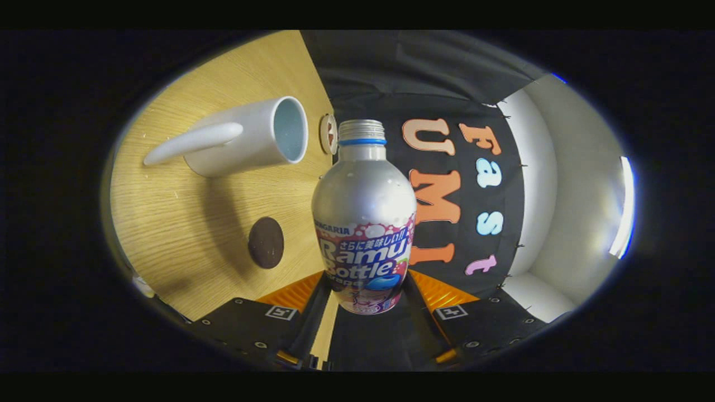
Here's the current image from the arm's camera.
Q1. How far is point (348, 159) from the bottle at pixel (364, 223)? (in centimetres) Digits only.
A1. 3.9

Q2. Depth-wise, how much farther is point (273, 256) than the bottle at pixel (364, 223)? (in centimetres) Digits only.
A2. 17.3

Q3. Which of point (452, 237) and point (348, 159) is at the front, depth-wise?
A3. point (348, 159)

